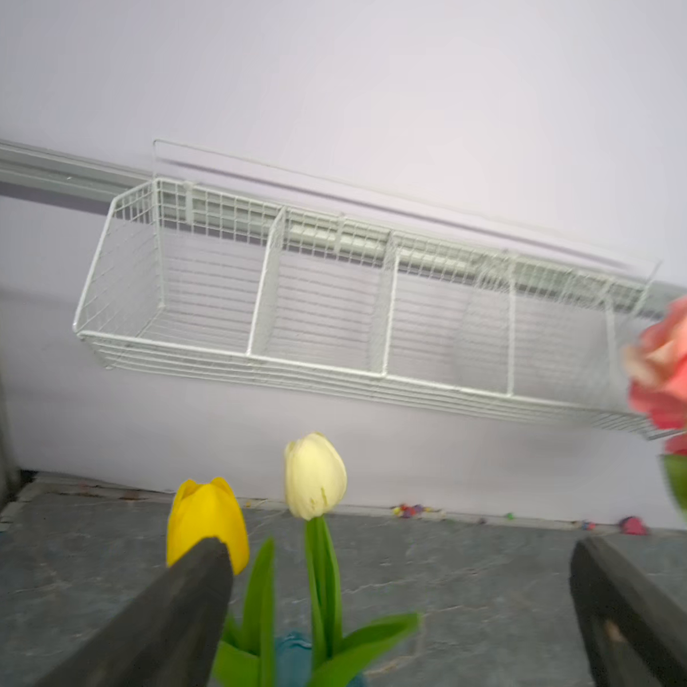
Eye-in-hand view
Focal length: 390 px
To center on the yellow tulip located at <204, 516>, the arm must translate left.
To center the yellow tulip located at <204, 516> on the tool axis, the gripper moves 0.09 m left and 0.06 m down.
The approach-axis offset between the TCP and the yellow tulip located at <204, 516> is 0.06 m.
